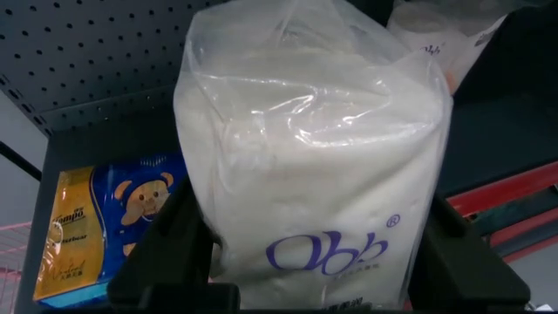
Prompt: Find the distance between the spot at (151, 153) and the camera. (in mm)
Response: 363 millimeters

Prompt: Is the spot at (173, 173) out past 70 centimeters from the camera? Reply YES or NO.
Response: NO

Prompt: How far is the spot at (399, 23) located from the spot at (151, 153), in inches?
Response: 14.0 inches

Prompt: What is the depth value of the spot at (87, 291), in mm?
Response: 246 millimeters

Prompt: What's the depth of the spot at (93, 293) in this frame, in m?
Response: 0.248 meters

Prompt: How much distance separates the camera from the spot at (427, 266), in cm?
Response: 8.6 centimeters

